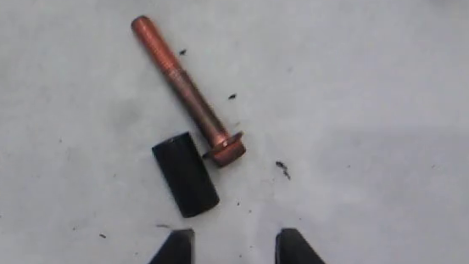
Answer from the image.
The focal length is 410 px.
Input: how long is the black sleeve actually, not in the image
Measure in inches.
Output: 1.4 inches
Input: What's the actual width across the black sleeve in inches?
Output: 0.7 inches
